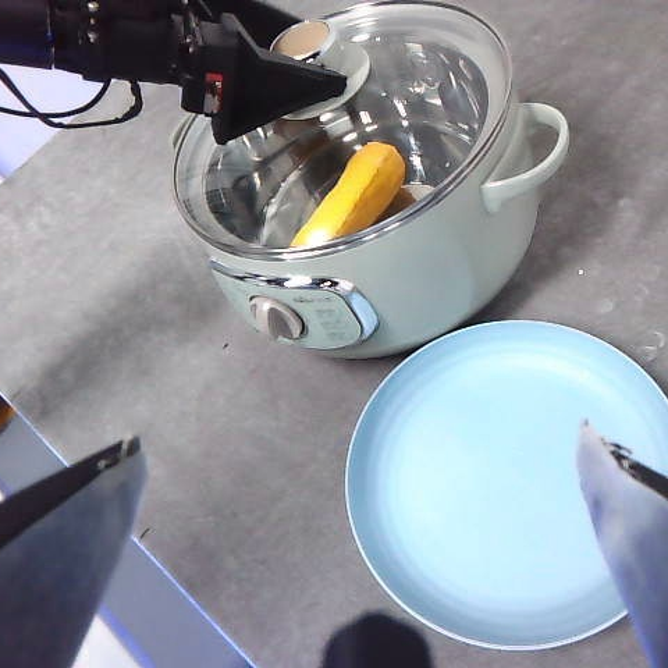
fingertips to the corn at (354, 192) (inches): 13.4
